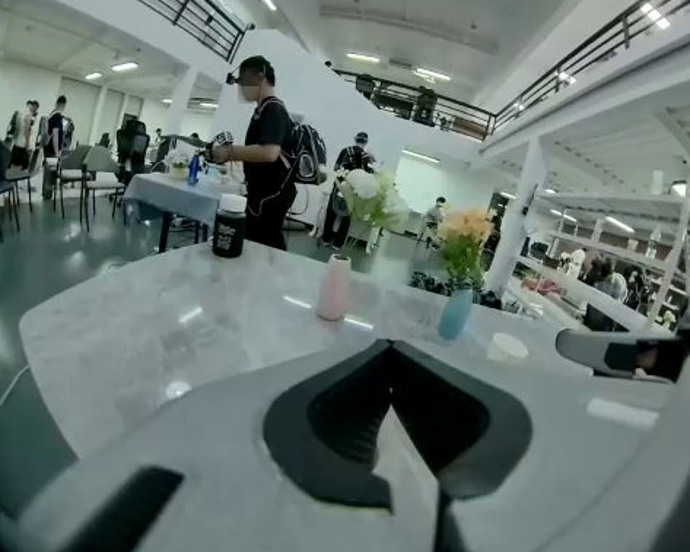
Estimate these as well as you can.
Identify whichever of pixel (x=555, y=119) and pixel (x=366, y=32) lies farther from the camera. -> Pixel (x=366, y=32)
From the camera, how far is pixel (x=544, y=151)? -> About 1.82 metres
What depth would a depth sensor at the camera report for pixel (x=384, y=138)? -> About 3.14 metres
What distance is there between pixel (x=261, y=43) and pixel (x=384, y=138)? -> About 3.04 metres
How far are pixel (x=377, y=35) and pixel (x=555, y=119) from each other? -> About 5.87 metres
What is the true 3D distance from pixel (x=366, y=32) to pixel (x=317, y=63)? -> About 3.58 metres
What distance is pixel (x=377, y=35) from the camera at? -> About 3.96 metres
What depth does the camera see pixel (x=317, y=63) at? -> About 2.74 metres
